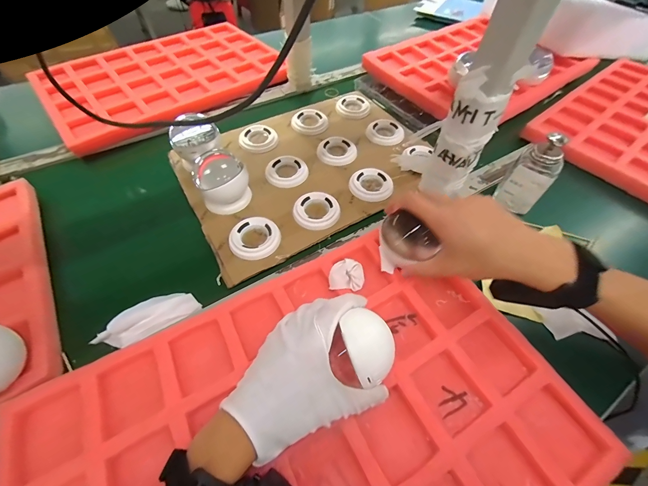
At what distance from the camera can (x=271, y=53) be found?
0.73m

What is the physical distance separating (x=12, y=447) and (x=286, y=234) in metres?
0.34

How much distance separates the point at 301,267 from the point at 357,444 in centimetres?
19.8

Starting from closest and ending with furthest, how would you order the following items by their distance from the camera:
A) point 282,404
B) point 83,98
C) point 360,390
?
1. point 282,404
2. point 360,390
3. point 83,98

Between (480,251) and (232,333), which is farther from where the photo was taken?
(232,333)

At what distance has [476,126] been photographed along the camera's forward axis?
1.115ft

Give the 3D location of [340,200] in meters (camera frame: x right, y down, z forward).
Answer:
(0.026, -0.067, 0.469)

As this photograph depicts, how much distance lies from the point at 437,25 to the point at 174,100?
2.850 feet

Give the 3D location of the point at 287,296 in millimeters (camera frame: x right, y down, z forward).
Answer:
(-44, 65, 357)

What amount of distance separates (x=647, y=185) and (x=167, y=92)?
2.959 ft

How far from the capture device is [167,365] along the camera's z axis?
304mm

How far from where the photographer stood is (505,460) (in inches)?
10.96

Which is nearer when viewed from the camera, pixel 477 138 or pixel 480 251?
pixel 480 251

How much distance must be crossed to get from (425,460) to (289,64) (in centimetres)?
71.1

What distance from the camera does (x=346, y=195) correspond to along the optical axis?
0.48 m

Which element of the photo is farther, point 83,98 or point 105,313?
point 83,98

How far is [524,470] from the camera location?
0.27 m

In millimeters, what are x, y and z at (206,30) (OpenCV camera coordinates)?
(-317, -572, 793)

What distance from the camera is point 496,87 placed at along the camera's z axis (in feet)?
1.03

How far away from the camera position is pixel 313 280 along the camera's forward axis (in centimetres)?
37.1

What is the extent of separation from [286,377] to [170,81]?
26.84 inches

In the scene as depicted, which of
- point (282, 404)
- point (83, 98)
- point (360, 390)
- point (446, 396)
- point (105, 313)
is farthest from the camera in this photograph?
point (83, 98)

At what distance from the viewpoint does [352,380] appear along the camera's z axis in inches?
10.52
